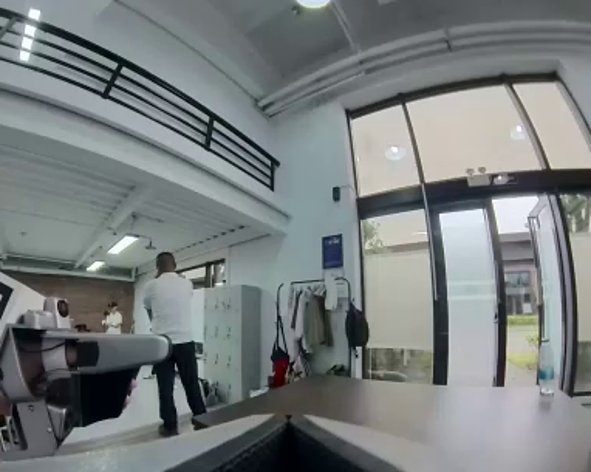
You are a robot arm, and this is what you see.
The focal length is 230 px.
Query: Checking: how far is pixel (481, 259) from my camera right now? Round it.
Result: ~2.3 meters.
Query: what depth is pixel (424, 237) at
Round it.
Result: ~2.8 meters.
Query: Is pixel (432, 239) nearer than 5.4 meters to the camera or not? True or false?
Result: True.
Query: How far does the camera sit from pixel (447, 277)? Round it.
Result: ~2.5 meters.
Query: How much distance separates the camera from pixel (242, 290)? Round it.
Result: ~3.2 meters.
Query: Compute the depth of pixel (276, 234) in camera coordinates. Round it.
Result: ~3.5 meters.
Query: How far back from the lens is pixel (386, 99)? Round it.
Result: ~3.6 meters.
